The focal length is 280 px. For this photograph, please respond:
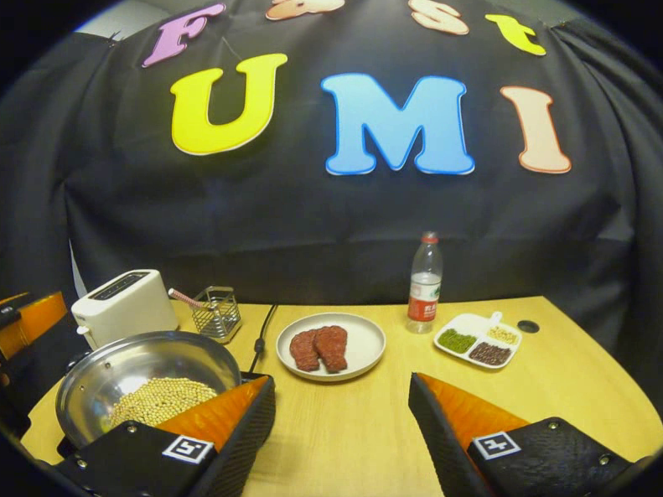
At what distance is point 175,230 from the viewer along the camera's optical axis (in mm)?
655

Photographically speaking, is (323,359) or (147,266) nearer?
(323,359)

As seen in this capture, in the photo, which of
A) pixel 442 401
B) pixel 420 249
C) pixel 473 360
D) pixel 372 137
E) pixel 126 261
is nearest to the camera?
pixel 442 401

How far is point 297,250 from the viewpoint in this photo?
25.73 inches

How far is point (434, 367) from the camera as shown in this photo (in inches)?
15.84

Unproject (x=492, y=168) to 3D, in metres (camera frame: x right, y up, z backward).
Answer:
(0.386, 0.231, -0.542)

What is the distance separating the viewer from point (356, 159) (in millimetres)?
583

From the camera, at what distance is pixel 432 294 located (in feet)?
1.600

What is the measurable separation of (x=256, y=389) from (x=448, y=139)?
0.649m

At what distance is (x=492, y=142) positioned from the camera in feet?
1.728

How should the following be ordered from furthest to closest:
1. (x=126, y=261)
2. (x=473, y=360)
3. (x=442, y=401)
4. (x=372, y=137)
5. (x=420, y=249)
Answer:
(x=126, y=261) → (x=372, y=137) → (x=420, y=249) → (x=473, y=360) → (x=442, y=401)

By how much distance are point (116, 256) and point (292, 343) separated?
63.4 cm

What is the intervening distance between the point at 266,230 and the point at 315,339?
325 mm

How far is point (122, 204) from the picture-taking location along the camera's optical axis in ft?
1.966

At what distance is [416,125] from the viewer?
0.545 m

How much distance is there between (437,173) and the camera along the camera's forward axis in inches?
22.38

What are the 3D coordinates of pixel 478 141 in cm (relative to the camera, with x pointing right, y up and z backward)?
(34.8, 30.3, -53.2)

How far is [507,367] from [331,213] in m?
0.526

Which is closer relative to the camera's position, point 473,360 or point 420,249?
point 473,360

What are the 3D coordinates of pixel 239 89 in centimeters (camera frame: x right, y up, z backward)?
(-23.3, 46.3, -53.9)

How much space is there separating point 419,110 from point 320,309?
607mm

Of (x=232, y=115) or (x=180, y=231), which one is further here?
(x=180, y=231)

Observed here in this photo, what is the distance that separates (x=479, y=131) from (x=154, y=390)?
0.844 metres
